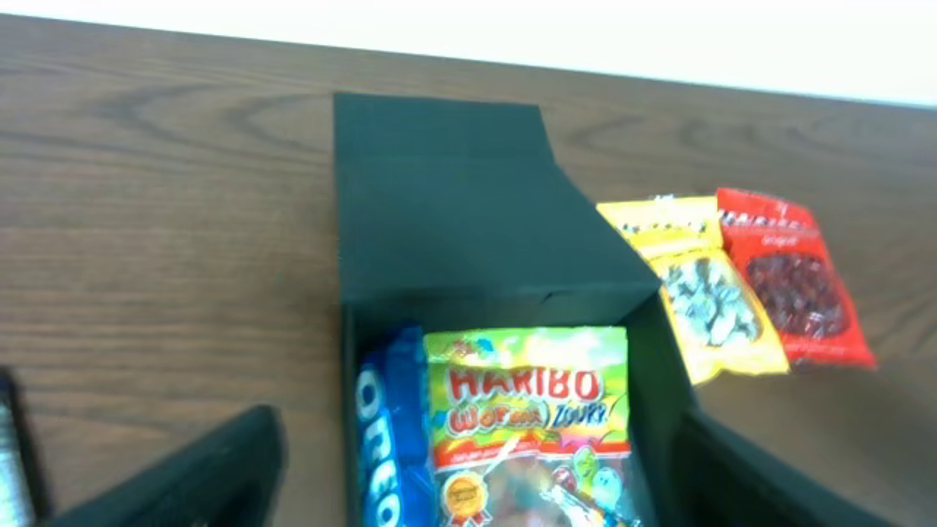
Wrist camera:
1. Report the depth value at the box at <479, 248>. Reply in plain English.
The range from the camera to the box at <479, 248> is 309 mm.
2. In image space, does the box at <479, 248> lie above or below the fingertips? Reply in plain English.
The box at <479, 248> appears above the fingertips in the picture.
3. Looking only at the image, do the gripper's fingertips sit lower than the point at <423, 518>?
No.
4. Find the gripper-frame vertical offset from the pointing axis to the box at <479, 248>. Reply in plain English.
The gripper's vertical error to the box at <479, 248>, expressed in its own frame, is 54 mm down.
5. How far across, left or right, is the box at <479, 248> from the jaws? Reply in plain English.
Seen from the wrist camera, the box at <479, 248> is offset from the fingertips by 5 mm right.
